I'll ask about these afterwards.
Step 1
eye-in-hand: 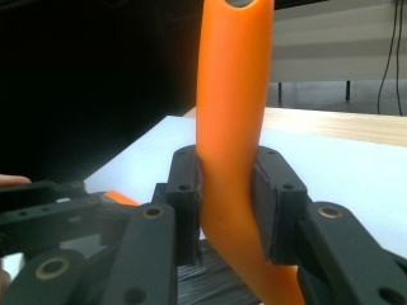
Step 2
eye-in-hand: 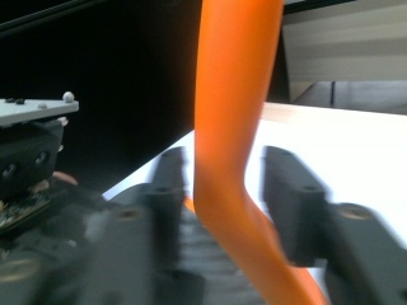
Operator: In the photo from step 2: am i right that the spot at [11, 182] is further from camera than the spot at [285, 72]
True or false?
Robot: false
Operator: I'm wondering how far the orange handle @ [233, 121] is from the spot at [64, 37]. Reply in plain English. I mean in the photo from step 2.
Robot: Close to 41.2 in.
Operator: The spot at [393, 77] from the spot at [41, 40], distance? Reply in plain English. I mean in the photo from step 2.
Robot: Close to 56.4 in.
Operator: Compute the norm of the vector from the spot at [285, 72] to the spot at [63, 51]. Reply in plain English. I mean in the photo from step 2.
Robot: Somewhere around 37.1 in.
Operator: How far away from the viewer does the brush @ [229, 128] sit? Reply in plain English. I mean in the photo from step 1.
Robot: It's 3.4 in away.
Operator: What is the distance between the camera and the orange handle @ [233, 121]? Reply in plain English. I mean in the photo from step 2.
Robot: Estimated at 3.3 in.
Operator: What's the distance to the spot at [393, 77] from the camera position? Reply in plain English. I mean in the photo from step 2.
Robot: 48.9 in from the camera.
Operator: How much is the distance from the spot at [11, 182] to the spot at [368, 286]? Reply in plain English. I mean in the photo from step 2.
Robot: I'd say 6.4 in.
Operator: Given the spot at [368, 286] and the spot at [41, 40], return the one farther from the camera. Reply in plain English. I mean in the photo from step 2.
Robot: The spot at [41, 40] is further.
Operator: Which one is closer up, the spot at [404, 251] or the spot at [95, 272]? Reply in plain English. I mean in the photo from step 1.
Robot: Pretty sure it's the spot at [95, 272].
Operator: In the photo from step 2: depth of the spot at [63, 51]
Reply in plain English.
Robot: Somewhere near 36.6 in.
